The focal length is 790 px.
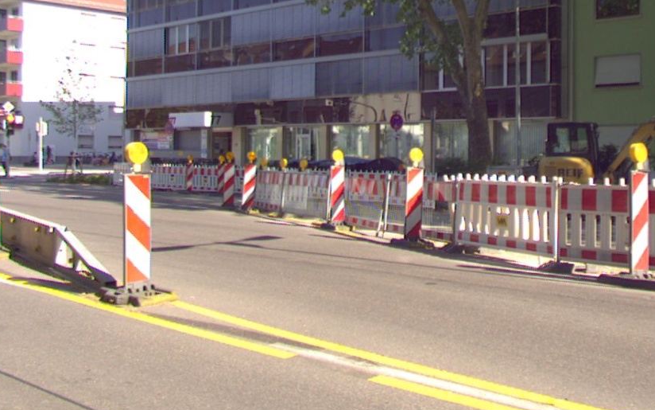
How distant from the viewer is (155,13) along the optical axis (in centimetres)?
5344

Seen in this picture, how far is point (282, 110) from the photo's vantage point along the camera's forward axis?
147 feet

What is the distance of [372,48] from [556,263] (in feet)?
100

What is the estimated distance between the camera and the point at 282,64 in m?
44.6

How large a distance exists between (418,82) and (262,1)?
12823 millimetres

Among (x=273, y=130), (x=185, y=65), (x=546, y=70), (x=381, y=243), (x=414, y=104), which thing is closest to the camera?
(x=381, y=243)

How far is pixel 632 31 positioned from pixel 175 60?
102 ft

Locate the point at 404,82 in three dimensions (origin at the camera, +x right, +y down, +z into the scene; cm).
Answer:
(373, -574, 3792)

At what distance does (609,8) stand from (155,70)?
30.9m

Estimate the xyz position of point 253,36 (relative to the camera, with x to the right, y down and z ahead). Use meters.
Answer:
(-4.23, -9.51, 45.95)

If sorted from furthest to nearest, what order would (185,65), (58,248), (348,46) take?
(185,65) → (348,46) → (58,248)

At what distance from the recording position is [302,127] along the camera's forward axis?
43550 millimetres

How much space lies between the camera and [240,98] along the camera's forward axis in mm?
46894

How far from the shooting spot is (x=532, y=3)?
3283cm

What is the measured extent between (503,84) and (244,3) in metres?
16.2

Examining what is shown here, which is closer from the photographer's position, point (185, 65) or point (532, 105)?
point (532, 105)

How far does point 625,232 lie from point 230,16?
34695 millimetres

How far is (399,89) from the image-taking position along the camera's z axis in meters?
38.2

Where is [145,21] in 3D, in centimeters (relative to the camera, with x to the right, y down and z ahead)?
(-1229, -1209, 5420)

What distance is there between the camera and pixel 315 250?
1168 cm

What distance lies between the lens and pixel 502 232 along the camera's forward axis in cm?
1045

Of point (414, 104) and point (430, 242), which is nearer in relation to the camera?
point (430, 242)

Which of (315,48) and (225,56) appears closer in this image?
(315,48)
